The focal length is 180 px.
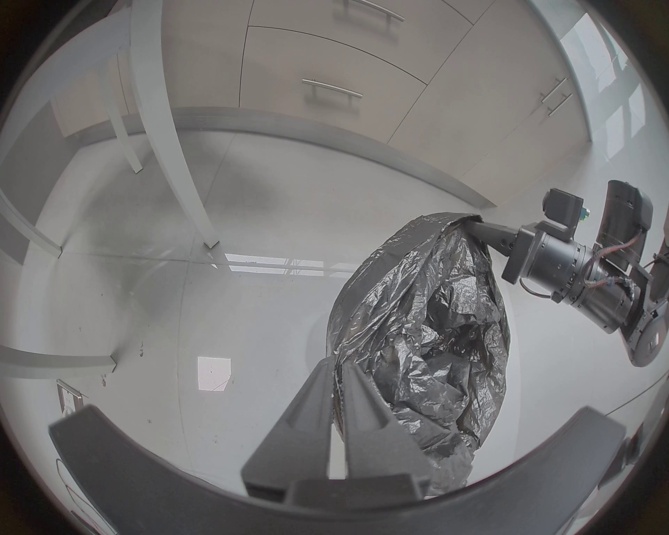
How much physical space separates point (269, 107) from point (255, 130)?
0.450ft

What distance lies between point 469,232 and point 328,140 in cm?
57.3

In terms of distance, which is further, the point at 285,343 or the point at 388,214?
the point at 388,214

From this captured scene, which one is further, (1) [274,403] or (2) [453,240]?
(1) [274,403]

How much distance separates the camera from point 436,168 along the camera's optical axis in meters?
0.582

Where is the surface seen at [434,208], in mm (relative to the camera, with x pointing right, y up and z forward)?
(409, 243, 657)

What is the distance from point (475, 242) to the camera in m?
0.162

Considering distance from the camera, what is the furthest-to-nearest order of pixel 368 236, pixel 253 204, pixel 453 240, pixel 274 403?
1. pixel 368 236
2. pixel 253 204
3. pixel 274 403
4. pixel 453 240

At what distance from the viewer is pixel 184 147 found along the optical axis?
379mm

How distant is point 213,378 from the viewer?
0.811 ft

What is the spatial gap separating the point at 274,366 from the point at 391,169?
0.759m

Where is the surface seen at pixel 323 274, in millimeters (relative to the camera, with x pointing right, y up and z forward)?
(-23, -15, 392)

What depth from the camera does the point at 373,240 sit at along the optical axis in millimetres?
477

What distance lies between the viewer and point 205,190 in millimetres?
364

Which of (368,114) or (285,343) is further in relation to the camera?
(368,114)

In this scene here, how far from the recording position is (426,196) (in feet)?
2.196

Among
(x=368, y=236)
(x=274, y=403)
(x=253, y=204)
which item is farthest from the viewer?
(x=368, y=236)

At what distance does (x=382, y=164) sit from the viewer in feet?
2.101

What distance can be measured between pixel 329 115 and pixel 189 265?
0.515 metres

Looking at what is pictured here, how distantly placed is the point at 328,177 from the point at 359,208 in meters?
0.136

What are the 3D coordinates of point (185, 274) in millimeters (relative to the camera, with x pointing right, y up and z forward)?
(-288, -13, 292)

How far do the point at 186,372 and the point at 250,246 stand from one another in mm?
273

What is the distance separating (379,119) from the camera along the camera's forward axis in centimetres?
42.1
